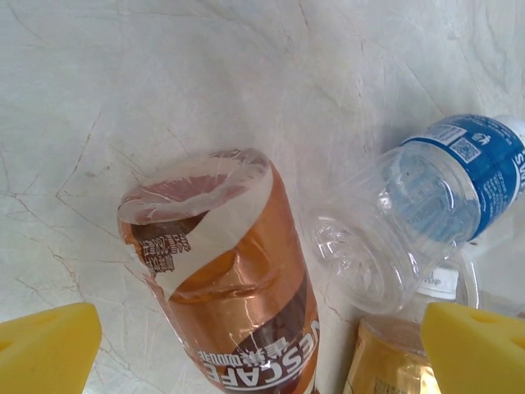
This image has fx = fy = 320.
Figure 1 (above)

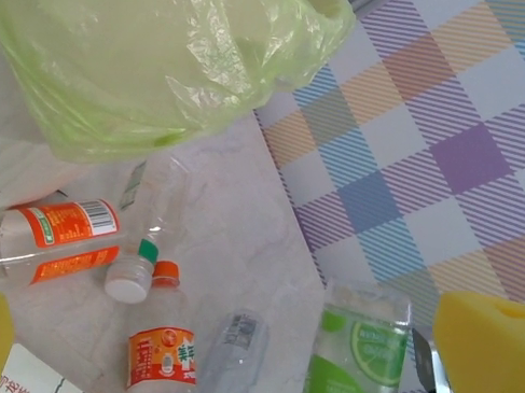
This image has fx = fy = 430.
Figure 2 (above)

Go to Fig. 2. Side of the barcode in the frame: left.
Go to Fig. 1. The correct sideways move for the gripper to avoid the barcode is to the left.
